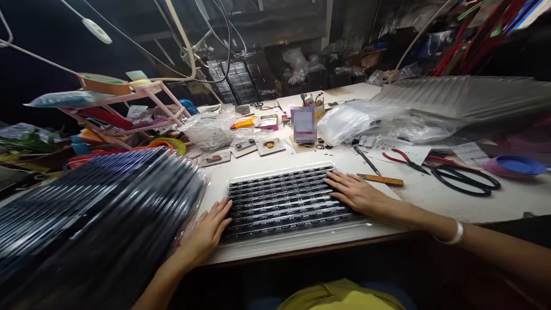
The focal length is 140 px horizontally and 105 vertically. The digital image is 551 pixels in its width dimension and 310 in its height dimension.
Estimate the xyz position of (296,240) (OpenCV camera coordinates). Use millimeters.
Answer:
(41, 222, 265)

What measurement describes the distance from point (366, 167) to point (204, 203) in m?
0.486

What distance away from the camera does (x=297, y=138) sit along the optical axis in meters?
0.488

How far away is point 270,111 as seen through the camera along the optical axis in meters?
0.915

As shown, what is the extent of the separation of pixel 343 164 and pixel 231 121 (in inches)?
21.27

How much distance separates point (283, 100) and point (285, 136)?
0.538 metres

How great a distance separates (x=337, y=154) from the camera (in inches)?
17.95

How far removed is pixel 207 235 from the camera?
265 millimetres

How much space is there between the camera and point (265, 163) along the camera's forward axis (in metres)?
0.490

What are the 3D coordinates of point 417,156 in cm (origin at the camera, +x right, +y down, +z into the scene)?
(41.7, 0.4, 37.9)

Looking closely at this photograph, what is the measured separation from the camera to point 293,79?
2138mm

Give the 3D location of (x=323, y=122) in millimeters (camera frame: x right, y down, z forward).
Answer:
(210, -190, 573)

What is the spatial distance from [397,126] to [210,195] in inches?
27.67

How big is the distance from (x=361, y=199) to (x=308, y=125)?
346 millimetres

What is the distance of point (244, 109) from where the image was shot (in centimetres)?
97.2

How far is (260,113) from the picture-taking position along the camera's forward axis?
908 mm

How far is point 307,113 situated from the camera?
1.557 feet

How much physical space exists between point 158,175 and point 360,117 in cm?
61.1
